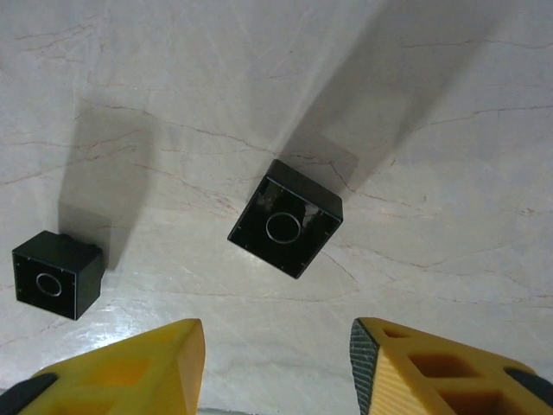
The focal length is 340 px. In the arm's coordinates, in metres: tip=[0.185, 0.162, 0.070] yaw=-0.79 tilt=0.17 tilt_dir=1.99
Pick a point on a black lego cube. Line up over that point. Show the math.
Black lego cube: pixel (290, 216)
Going straight down, the gripper lands at: (293, 261)
Error right in the picture ≈ -0.001 m
Error up in the picture ≈ 0.018 m
Picture right, in the arm's axes = (cos(yaw), sin(yaw)) = (cos(-0.79), sin(-0.79)) = (0.704, -0.710)
Picture up, in the arm's axes = (-sin(yaw), cos(yaw)) = (0.710, 0.704)
Move = error right × picture right + error up × picture up = -0.001 × (0.704, -0.710) + 0.018 × (0.710, 0.704) = (0.012, 0.013) m
Goal = tip + move = (0.185, 0.162) + (0.012, 0.013) = (0.197, 0.175) m
Distance to move = √(0.012² + 0.013²) = 0.018 m
Already lined up (within 0.02 m)? 0.018 < 0.02, so yes
